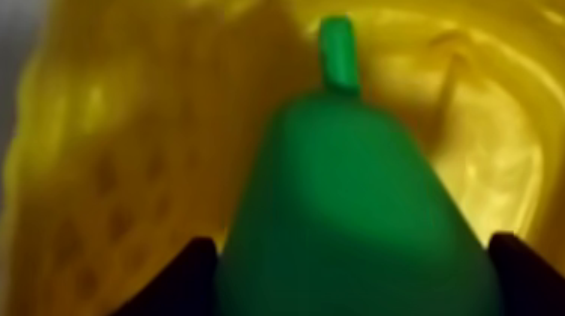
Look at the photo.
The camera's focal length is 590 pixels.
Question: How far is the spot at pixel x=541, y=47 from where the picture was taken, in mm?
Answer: 175

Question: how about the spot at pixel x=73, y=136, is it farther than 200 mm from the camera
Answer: no

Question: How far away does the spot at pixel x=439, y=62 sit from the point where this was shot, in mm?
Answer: 193

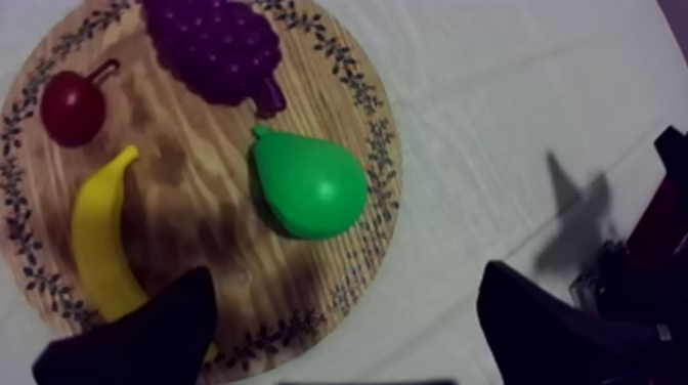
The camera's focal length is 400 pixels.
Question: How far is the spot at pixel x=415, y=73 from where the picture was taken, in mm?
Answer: 353

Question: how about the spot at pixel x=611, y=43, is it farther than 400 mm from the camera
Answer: yes

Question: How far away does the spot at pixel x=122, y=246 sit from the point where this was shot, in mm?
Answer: 251

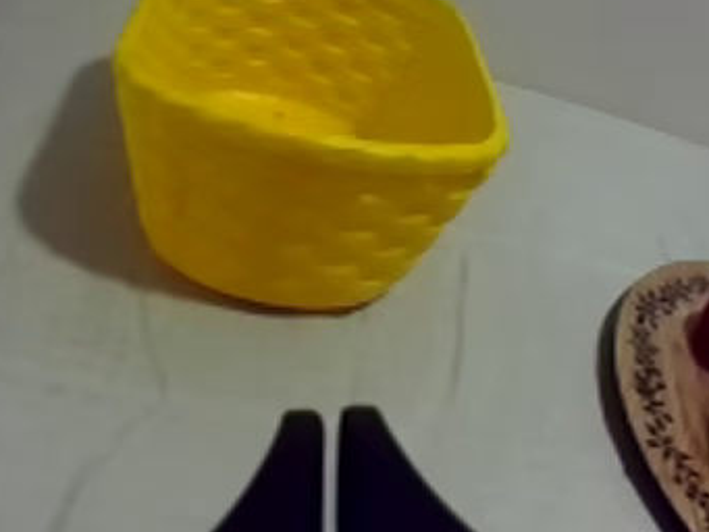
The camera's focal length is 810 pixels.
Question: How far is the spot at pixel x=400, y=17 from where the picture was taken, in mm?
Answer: 511

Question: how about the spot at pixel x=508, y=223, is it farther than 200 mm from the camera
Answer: yes

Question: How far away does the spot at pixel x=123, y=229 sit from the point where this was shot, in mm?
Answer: 425

